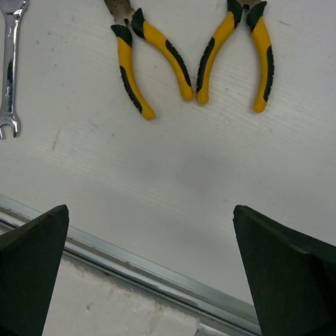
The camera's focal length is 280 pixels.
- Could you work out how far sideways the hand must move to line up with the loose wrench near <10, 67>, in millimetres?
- Left: 148 mm.
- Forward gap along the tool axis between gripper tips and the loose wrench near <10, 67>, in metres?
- Roughly 0.193 m.
